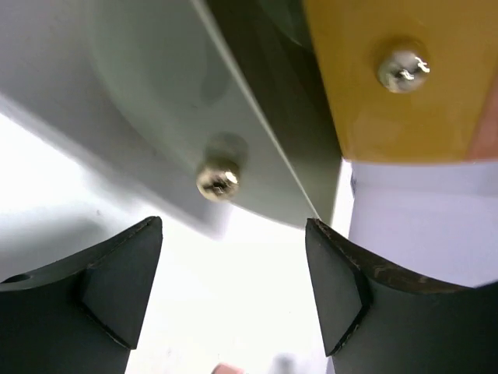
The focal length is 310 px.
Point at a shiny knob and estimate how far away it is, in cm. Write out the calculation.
Pixel: (401, 73)
Edge pixels: (388, 57), (418, 87)
Apparent span = √((418 - 388)² + (87 - 57)²) = 42 px
Actual span ≈ 2.0 cm
Distance from the camera = focal length × actual span / apparent span = 310 × 2.0 / 42 = 14.8 cm
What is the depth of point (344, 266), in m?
0.091
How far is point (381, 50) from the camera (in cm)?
14.1
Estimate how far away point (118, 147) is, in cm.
17.0
